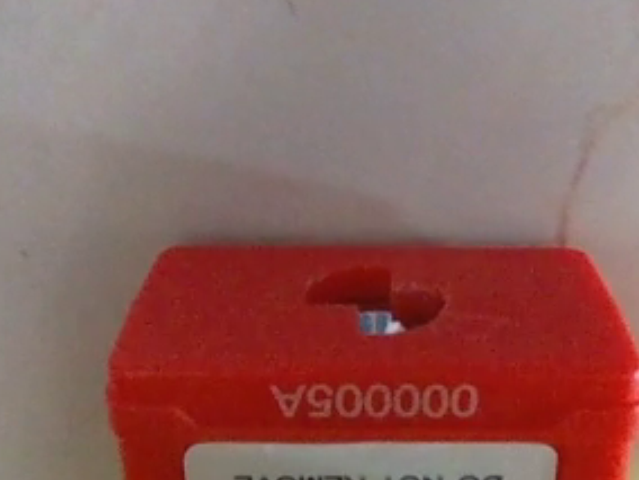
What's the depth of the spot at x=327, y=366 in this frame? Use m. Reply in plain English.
Maybe 0.062 metres.
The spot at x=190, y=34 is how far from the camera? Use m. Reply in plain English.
Somewhere near 0.074 metres.
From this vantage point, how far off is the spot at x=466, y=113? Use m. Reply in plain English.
0.075 metres or so.
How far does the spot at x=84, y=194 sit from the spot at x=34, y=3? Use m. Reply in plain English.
About 0.017 metres.
